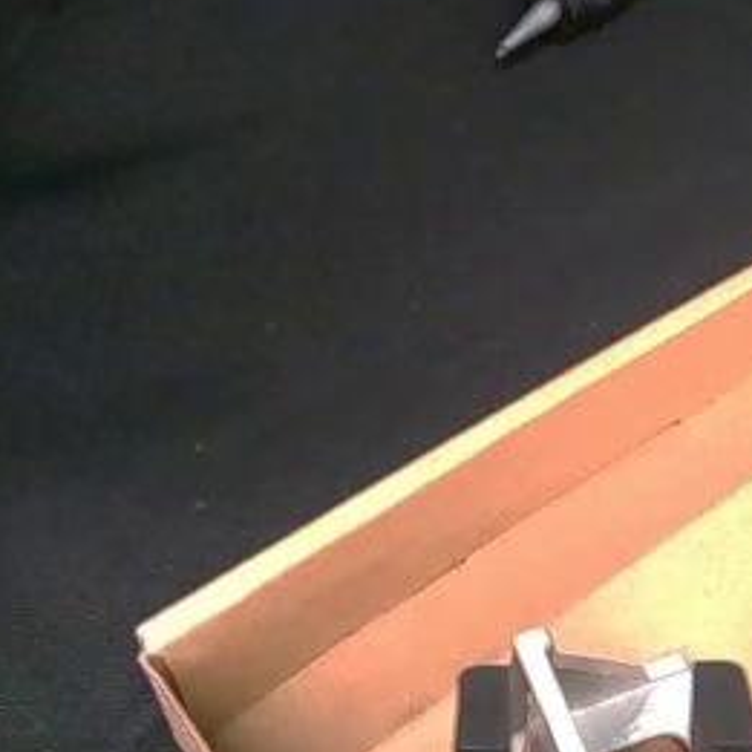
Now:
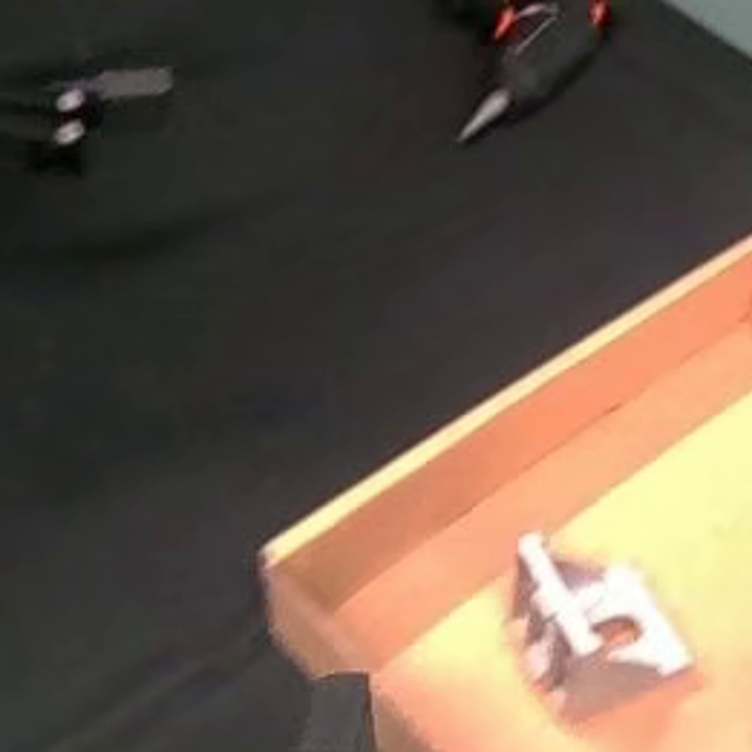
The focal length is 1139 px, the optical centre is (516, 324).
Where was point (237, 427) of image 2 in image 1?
[160, 427]
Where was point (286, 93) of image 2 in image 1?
out of view
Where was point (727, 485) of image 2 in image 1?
out of view
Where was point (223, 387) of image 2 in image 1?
[149, 370]
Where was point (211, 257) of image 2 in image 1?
[159, 196]
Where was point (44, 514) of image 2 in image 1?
out of view
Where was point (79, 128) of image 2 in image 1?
out of view
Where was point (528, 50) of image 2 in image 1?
out of view
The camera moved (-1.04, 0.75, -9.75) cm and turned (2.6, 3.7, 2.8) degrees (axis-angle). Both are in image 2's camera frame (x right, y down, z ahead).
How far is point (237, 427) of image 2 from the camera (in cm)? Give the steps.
Match in image 1: (160, 427)
Lens distortion: small
Corrected for the turn = (160, 427) rotated by (-2.6, -3.7, -2.8) degrees = (82, 502)
Shift in x = 82 − 237 = -155 px
Pixels from centre = 82 − 516 = -434 px
Depth = (focal length × move right − pixels from centre × move ahead) ÷ shift = (1139 × (-1.04) − (-434) × (-9.75)) ÷ (-155) = (-1184.56 − 4231.5) ÷ (-155) = -5416.06 ÷ (-155) = 34.9 cm
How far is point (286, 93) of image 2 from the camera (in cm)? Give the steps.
Match in image 1: out of view, so can't triangulate
Depth ≈ 46.6 cm
